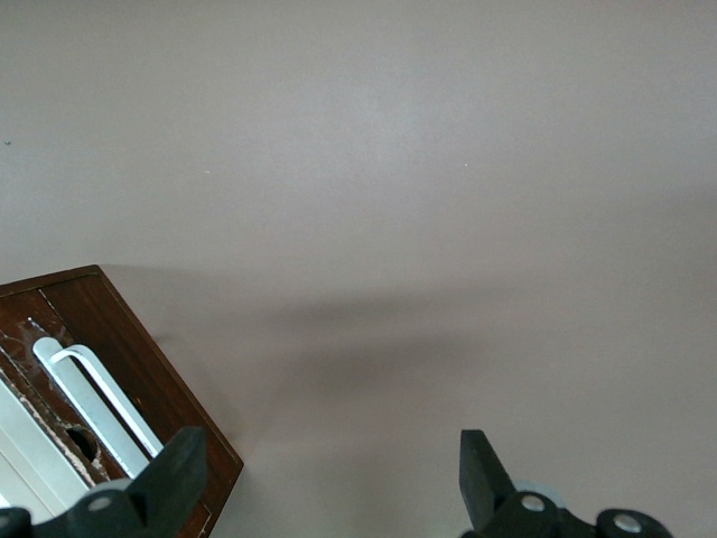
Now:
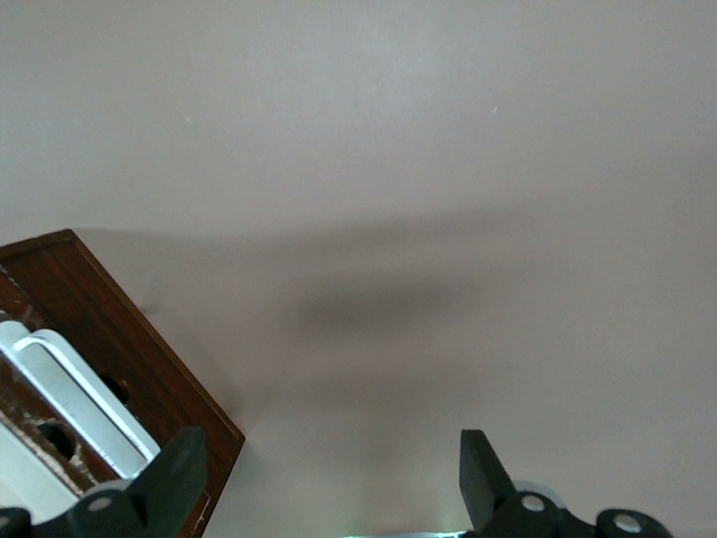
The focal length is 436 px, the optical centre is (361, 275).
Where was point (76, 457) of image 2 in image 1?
[97, 461]
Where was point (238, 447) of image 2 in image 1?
[237, 471]
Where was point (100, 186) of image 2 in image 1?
[127, 227]
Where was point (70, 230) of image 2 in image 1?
[96, 265]
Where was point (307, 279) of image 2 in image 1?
[306, 310]
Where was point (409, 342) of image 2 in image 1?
[397, 368]
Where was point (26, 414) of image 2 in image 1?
[57, 417]
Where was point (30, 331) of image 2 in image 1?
[64, 347]
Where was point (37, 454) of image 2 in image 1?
[65, 453]
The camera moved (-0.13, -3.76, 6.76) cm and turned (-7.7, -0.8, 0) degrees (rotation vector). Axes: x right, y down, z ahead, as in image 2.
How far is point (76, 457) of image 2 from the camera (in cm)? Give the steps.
Same point in image 1: (97, 461)
Lens distortion: small
Corrected for the turn = (97, 461) rotated by (7.7, 0.8, 0) degrees = (117, 394)
Disparity in y = 394 - 457 = -63 px
Pixels from centre = 394 - 275 = 119 px
Depth = (focal length · move down - pixels from centre · move ahead) / disparity = (436 · (-3.76) - 119 · 6.76) / (-63) = (-1639.36 - 804.44) / (-63) = -2443.8 / (-63) = 38.8 cm
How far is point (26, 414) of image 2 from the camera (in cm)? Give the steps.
Same point in image 1: (57, 417)
Lens distortion: small
Corrected for the turn = (57, 417) rotated by (7.7, 0.8, 0) degrees = (76, 354)
Disparity in y = 354 - 414 = -60 px
Pixels from centre = 354 - 275 = 79 px
Depth = (focal length · move down - pixels from centre · move ahead) / disparity = (436 · (-3.76) - 79 · 6.76) / (-60) = (-1639.36 - 534.04) / (-60) = -2173.4 / (-60) = 36.2 cm
